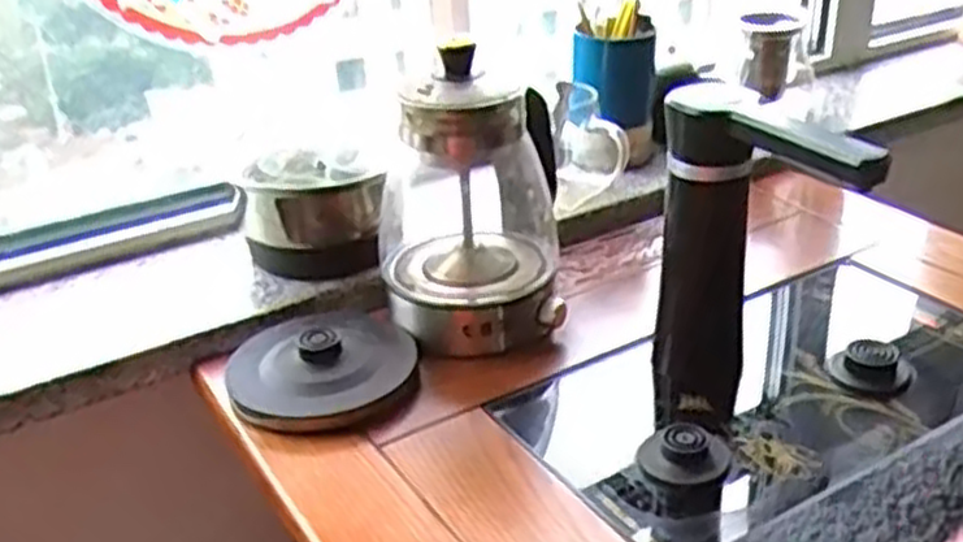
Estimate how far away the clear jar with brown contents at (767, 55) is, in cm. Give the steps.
Opposite edges: (771, 11), (771, 101)
Actual size ~ 9.9 cm
Size in the image = 101 - 11 = 90 px
Focal length ~ 970 px
Depth = focal length * actual size / size in the image = 970 * 9.9 / 90 = 106.7 cm
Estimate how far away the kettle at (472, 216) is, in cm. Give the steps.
Opposite edges: (454, 38), (478, 357)
Actual size ~ 24.1 cm
Size in the image = sqrt((478 - 454)**2 + (357 - 38)**2) = 320 px
Depth = focal length * actual size / size in the image = 970 * 24.1 / 320 = 73.1 cm
